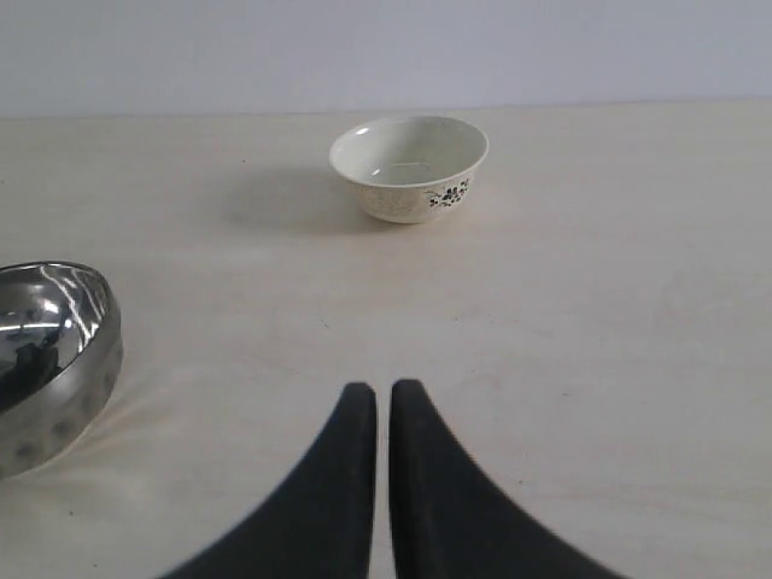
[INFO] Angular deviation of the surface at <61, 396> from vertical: 5°
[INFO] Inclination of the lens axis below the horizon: 39°
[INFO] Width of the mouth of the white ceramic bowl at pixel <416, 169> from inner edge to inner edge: 11.5 centimetres
